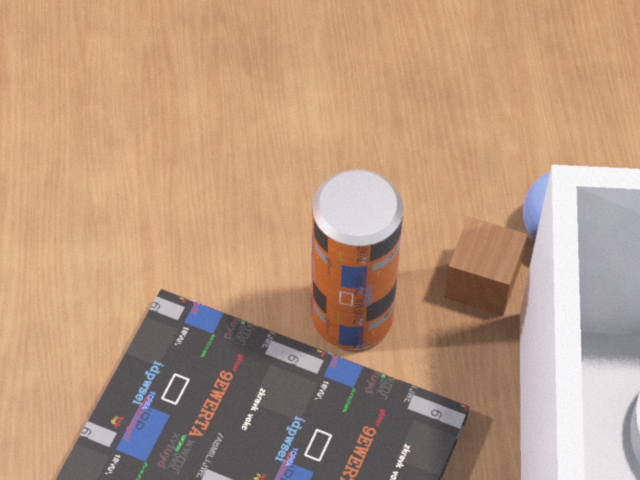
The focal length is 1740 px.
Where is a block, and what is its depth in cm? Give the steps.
Position in the image: (485, 265)
Edge pixels: (472, 306), (497, 225)
Apparent span = √((497 − 472)² + (306 − 225)²) = 85 px
True span ≈ 5.6 cm
Depth = focal length × true span / apparent span = 1740 × 5.6 / 85 = 114.6 cm
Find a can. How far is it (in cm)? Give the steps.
Position in the image: (355, 258)
Edge pixels: (312, 258), (398, 260)
Apparent span = √((398 − 312)² + (260 − 258)²) = 86 px
True span ≈ 5.1 cm
Depth = focal length × true span / apparent span = 1740 × 5.1 / 86 = 103.2 cm
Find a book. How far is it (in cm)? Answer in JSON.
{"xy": [255, 409], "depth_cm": 106.8}
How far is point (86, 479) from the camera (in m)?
1.042
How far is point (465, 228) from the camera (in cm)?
111.1
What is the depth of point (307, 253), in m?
1.147
